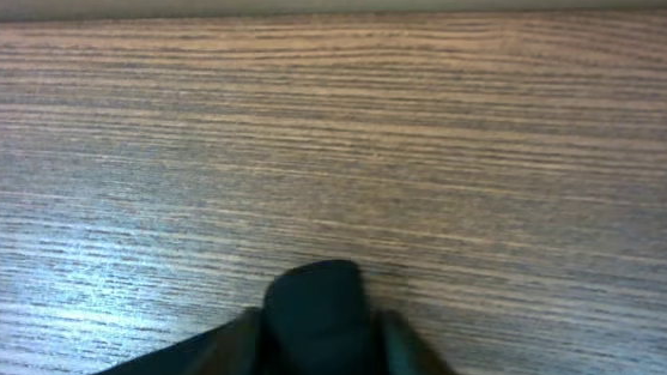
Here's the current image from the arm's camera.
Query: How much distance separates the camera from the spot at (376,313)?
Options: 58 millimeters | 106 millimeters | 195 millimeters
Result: 106 millimeters
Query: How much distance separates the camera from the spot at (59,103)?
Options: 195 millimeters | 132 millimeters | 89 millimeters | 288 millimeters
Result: 132 millimeters
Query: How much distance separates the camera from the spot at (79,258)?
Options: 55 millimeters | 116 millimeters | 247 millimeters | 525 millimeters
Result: 116 millimeters
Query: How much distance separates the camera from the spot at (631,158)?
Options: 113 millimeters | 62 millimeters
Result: 113 millimeters
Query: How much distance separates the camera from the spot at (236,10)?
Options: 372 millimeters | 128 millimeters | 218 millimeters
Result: 128 millimeters
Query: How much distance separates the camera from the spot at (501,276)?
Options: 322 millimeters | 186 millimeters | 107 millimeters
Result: 107 millimeters
